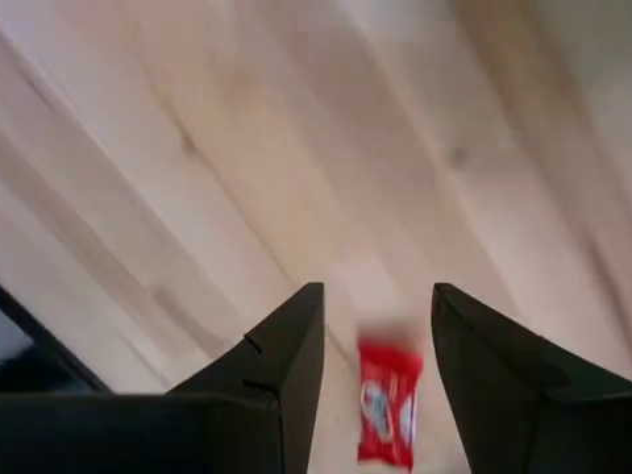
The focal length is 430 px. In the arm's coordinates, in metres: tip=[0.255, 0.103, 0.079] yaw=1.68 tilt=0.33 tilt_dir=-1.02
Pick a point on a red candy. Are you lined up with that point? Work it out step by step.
Red candy: at (389, 396)
Spot straight below the gripper: (434, 185)
Gap right in the picture ≈ -0.009 m
Gap up in the picture ≈ -0.114 m
Picture right, in the arm's axes = (cos(yaw), sin(yaw)) = (cos(1.68), sin(1.68)) = (-0.109, 0.994)
Picture up, in the arm's axes = (-sin(yaw), cos(yaw)) = (-0.994, -0.109)
Move = gap right * picture right + gap up * picture up = -0.009 * (-0.109, 0.994) + (-0.114) * (-0.994, -0.109) = (0.114, 0.003) m
Target = tip + move = (0.255, 0.103) + (0.114, 0.003) = (0.369, 0.106) m
Length of the move = sqrt(0.114^2 + 0.003^2) = 0.114 m
Lined up (within 0.02 m)? 0.114 >= 0.02, so no
